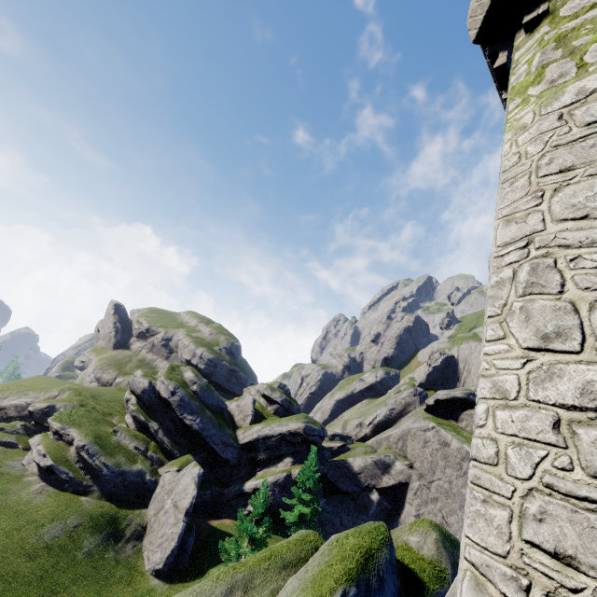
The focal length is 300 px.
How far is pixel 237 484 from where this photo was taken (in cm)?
3775

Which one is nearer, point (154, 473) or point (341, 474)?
point (154, 473)

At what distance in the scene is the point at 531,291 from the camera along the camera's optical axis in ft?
9.80

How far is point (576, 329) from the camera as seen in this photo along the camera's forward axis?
102 inches

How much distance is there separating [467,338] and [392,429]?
37.7 m

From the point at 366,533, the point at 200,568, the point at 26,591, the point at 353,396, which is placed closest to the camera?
the point at 366,533

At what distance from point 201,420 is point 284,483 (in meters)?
13.1

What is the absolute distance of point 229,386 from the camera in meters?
65.9

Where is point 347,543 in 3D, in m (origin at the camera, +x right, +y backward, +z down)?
(0.89, -5.42, 4.45)

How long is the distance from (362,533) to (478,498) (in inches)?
158

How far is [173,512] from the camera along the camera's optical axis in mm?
29875

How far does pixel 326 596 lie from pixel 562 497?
157 inches

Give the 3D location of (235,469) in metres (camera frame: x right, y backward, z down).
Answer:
(-8.45, -40.06, 22.97)

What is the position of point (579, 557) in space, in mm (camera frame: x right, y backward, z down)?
(1916, -2033, 1763)

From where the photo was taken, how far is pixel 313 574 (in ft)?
16.4

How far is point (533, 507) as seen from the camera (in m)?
2.29

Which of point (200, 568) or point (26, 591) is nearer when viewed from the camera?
point (26, 591)

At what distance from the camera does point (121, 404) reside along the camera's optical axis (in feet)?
151

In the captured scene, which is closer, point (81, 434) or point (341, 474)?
point (81, 434)

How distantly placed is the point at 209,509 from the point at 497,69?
46.3 metres

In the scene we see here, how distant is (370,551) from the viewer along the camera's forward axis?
205 inches

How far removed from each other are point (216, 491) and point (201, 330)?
4331 centimetres

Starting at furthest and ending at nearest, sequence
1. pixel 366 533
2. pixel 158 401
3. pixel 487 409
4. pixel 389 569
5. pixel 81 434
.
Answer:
pixel 158 401
pixel 81 434
pixel 366 533
pixel 389 569
pixel 487 409
